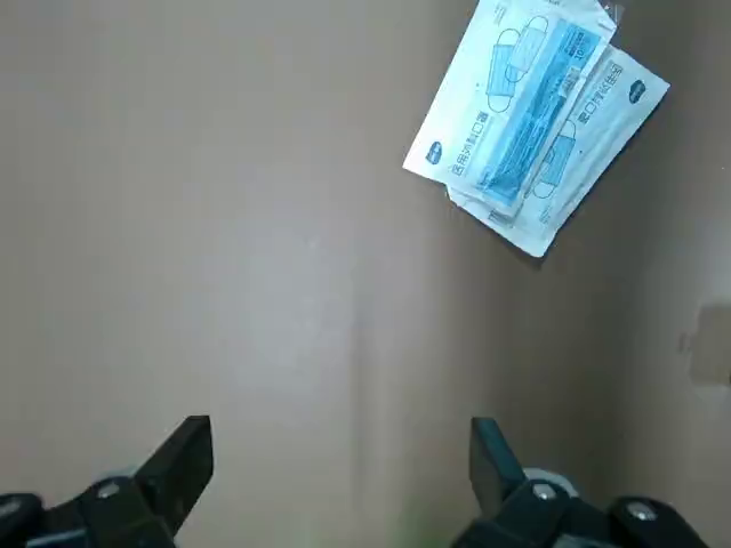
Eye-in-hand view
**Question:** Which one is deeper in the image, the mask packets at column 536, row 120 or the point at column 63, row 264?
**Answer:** point at column 63, row 264

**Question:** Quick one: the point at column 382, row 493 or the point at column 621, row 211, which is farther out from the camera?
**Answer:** point at column 382, row 493

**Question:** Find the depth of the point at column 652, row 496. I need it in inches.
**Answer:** 24.6

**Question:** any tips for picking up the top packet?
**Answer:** pinch it gently by an edge, without tearing the wrapper

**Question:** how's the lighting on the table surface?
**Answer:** it's a bit dim and uneven, with a soft glare on the left and a darker shadowy area on the right.

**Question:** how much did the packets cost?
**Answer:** can't tell from a photo

